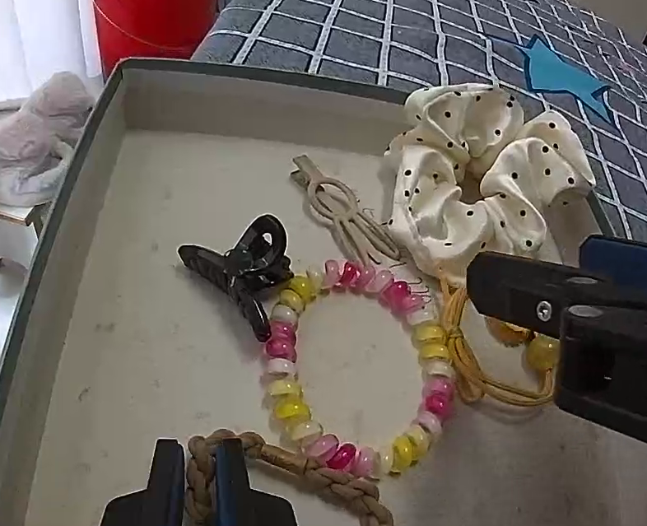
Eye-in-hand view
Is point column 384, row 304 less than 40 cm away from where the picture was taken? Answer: Yep.
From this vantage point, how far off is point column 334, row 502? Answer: 13.1 cm.
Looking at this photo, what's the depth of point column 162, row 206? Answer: 18.5 cm.
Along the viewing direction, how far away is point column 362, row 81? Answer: 28.0 cm.
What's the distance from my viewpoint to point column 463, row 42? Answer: 35.5 cm.
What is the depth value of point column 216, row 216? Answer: 18.7 cm.
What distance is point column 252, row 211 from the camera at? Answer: 19.2 cm.
